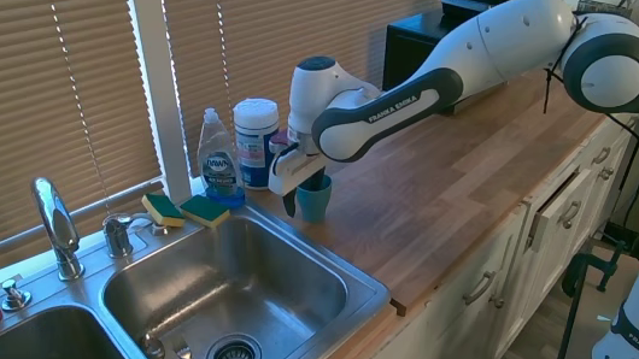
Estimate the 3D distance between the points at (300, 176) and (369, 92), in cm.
22.9
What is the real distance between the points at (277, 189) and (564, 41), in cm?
54.0
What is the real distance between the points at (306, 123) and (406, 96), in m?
0.229
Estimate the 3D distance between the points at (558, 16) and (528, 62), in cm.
7.0
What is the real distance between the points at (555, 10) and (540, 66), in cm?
8.6
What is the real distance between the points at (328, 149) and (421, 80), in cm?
18.8
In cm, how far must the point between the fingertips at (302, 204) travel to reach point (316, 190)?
4.4
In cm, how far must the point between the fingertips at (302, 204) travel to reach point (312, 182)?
5.4
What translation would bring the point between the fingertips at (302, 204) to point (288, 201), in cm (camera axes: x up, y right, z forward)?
1.1, -2.9, -6.4
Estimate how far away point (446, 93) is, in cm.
72.1
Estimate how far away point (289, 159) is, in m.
0.928
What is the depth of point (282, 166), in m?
0.922
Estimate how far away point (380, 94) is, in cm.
88.4
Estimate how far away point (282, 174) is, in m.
0.925
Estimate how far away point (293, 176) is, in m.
0.959
